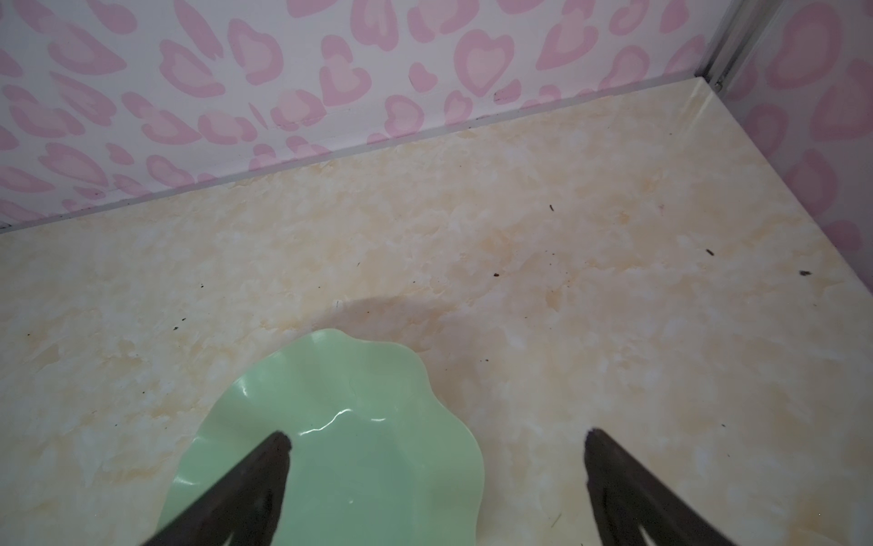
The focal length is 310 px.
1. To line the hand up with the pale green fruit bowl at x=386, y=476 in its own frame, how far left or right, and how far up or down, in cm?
left: 3.6; down: 16.1
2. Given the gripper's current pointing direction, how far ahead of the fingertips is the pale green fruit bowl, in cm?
9.0
